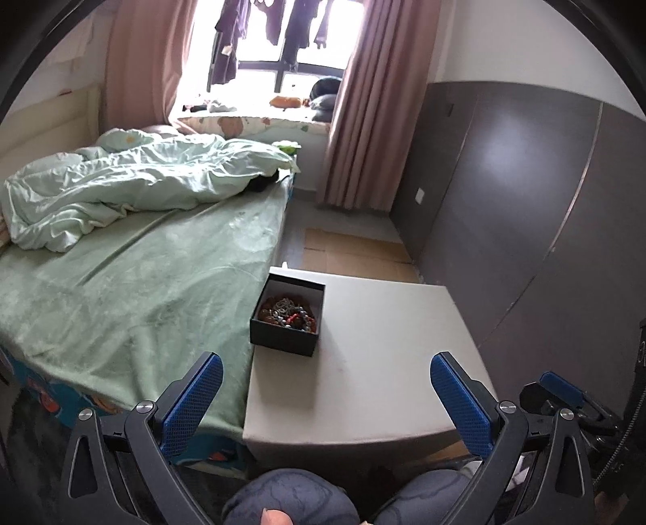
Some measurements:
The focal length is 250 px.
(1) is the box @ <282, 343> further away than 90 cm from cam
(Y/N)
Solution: N.
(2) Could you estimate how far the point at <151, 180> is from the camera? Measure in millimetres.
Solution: Estimated at 601 mm.
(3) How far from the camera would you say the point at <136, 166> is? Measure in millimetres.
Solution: Its depth is about 694 mm.
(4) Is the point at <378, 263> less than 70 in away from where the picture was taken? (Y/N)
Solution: Y.
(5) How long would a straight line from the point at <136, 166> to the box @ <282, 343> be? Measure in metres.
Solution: I'd say 0.931 m.
